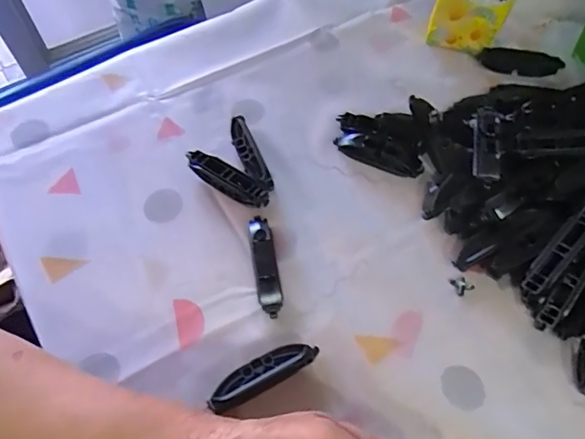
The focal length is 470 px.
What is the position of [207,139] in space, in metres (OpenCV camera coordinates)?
(-0.078, -0.073, 0.435)

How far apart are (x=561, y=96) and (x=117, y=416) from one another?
0.425 meters

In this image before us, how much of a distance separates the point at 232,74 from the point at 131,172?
142mm

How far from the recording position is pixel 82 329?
1.155 feet

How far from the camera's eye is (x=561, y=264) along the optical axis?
34.2 centimetres

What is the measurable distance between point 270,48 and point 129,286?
275mm

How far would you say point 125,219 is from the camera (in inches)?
15.26

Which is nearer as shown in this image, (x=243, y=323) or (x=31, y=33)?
(x=243, y=323)

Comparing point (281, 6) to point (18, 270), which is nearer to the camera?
point (18, 270)

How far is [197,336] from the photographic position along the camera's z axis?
351mm

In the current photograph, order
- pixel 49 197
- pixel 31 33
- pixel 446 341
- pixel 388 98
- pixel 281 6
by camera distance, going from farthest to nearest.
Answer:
pixel 31 33, pixel 281 6, pixel 388 98, pixel 49 197, pixel 446 341

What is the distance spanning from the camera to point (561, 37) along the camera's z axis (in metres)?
0.474

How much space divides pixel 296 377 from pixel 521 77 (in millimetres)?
369

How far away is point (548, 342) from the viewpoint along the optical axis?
1.161 ft

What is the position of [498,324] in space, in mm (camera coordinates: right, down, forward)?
(157, 80, 361)

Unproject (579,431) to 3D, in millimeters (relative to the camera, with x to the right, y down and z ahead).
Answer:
(196, 145, 325)

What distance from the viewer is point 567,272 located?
0.355 m

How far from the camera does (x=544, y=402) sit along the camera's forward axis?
334mm

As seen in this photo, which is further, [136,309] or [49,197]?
[49,197]

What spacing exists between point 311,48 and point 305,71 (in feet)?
0.096

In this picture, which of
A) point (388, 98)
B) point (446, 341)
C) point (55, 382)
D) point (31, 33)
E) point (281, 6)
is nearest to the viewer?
point (55, 382)

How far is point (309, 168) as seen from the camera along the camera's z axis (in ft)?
1.405

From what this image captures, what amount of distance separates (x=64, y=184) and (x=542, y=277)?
0.386 metres
